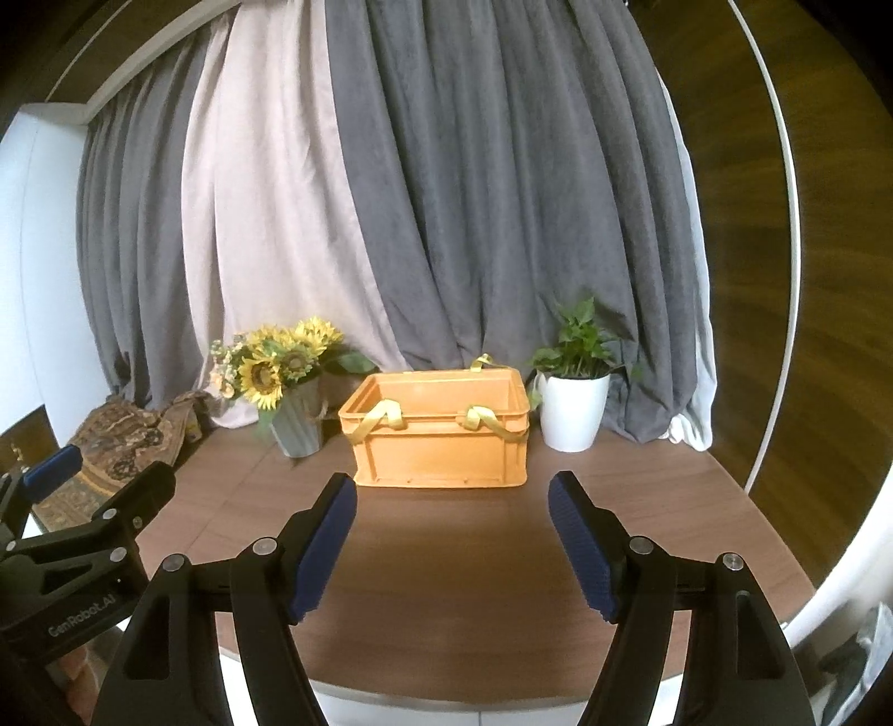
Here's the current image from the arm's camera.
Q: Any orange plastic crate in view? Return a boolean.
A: true
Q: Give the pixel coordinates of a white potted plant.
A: <575, 402>
